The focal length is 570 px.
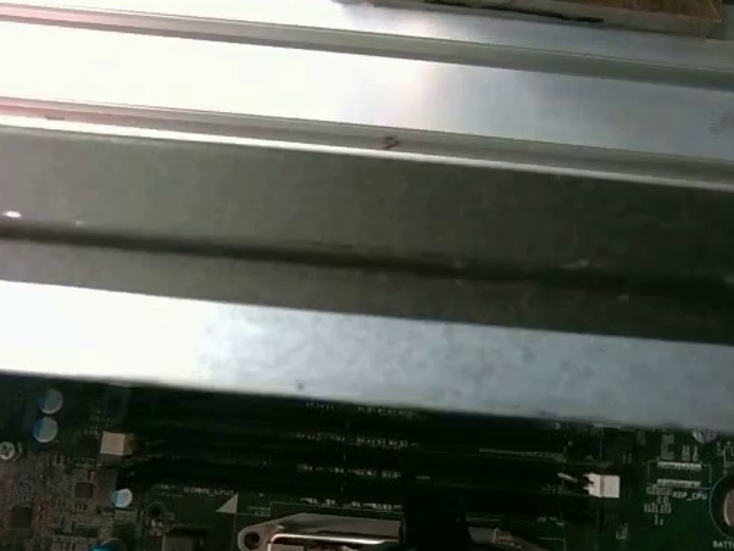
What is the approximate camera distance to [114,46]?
0.237 metres

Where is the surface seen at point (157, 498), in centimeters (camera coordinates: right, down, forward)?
(-6.7, 7.2, 18.4)

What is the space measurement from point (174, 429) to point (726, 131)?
0.778 ft

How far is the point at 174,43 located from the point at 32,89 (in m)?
0.059

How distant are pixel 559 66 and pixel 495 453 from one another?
0.514 feet

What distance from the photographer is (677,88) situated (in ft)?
0.750

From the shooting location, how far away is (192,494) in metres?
0.184

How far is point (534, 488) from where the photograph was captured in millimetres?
179

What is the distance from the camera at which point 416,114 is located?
0.230m

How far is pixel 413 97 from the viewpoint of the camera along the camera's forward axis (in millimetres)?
231

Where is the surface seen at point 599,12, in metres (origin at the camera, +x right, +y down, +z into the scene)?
(0.094, -0.106, 0.229)

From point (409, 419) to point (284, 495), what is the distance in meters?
0.047

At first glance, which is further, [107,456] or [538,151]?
[538,151]

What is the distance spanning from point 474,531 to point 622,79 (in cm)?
18.5

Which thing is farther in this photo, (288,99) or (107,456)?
(288,99)

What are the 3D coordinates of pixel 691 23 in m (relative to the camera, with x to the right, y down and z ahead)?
(0.131, -0.102, 0.227)

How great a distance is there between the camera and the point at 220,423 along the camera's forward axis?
186 millimetres

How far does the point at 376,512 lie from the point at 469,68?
173 millimetres

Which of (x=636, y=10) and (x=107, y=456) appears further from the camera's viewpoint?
(x=636, y=10)

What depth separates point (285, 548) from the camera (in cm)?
17.5

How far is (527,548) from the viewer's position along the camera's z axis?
17.6 cm
